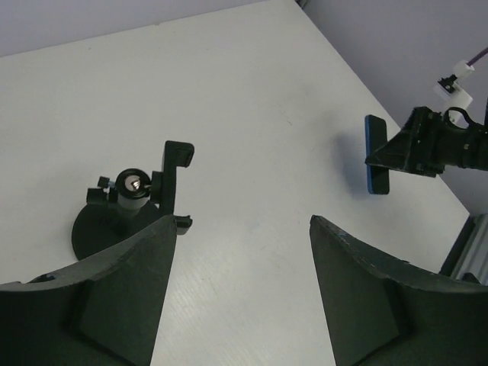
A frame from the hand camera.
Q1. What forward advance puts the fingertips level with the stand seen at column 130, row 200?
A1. 0.057 m.

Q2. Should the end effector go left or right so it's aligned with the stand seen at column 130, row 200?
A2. Left.

